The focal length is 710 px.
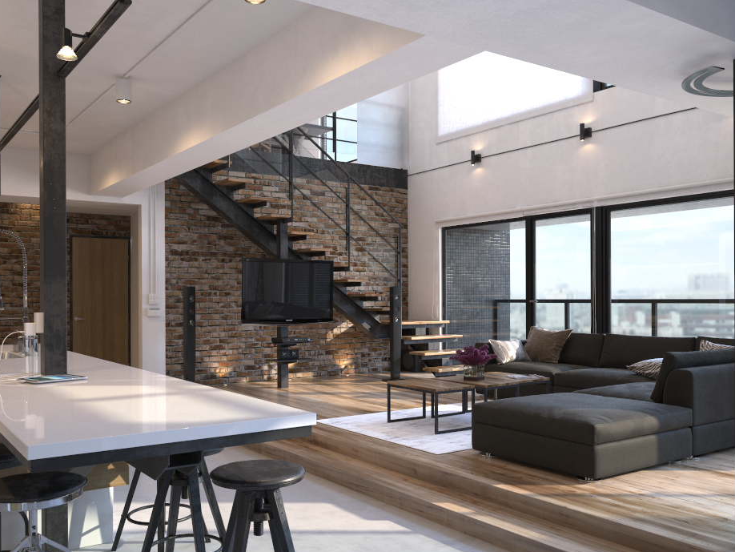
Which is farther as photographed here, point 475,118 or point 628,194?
point 475,118

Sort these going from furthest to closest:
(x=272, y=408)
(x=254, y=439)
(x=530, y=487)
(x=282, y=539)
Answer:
(x=530, y=487) > (x=282, y=539) > (x=272, y=408) > (x=254, y=439)

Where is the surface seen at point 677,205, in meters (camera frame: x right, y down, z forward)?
(3.10, -0.70, 7.14)

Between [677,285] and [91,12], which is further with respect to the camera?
[677,285]

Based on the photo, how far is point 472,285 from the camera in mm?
9482

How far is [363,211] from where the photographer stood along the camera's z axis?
889cm

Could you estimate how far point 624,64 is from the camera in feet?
10.1

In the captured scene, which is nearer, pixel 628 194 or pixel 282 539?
pixel 282 539

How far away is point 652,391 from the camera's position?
4809 millimetres

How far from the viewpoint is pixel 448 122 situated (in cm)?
981

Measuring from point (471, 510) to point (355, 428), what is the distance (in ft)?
6.56

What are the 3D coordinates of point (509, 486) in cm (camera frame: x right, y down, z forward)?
(80, 118, 395)

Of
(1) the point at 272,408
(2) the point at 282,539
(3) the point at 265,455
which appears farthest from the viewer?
(3) the point at 265,455

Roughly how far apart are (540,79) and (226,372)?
5187 millimetres

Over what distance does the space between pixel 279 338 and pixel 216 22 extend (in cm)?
451

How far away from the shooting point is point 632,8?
2.48 m

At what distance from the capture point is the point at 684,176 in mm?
6999

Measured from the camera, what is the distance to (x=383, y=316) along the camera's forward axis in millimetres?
10230

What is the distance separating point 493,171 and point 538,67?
135 cm

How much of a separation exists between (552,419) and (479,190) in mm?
5477

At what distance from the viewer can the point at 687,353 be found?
4800 mm

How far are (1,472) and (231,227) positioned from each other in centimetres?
576

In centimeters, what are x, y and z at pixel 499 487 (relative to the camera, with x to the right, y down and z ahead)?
(73, 118, 393)
